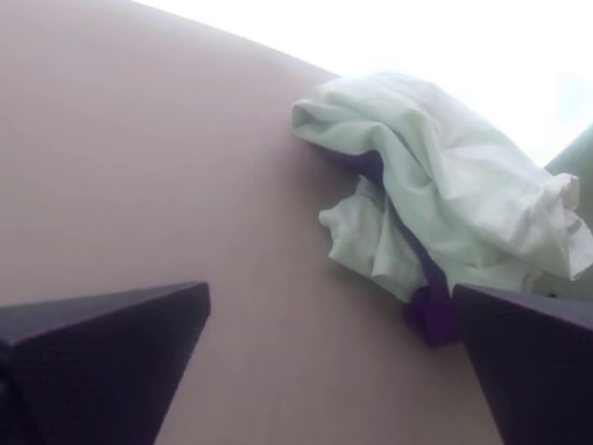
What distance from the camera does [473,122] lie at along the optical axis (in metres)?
0.353

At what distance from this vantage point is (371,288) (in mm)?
353

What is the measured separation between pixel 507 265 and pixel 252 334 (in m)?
0.198

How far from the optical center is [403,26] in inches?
23.28

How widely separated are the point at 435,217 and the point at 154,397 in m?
0.269

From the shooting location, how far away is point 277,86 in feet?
1.505

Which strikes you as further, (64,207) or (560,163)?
(560,163)

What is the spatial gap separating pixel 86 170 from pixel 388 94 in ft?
0.895

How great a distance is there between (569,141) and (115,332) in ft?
2.907

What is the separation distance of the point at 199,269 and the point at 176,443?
13.4 centimetres

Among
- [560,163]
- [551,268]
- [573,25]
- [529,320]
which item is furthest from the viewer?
[560,163]

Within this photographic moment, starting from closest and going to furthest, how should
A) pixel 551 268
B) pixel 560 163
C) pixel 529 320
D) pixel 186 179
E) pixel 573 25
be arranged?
pixel 529 320 → pixel 551 268 → pixel 186 179 → pixel 573 25 → pixel 560 163

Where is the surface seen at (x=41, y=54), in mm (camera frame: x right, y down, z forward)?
(-291, -178, 352)

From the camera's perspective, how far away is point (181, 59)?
0.424 metres

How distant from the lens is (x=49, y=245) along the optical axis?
10.44 inches

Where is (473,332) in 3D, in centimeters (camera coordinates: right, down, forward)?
(4.6, 3.0, 9.5)

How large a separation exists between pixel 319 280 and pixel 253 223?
0.247 ft

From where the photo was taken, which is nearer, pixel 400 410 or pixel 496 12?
pixel 400 410

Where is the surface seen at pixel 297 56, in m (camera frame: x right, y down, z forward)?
(-0.001, -0.224, 0.510)

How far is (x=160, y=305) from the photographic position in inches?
3.25

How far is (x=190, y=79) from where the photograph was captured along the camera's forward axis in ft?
1.351

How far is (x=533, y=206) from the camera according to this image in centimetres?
24.2

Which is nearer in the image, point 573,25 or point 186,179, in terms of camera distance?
point 186,179
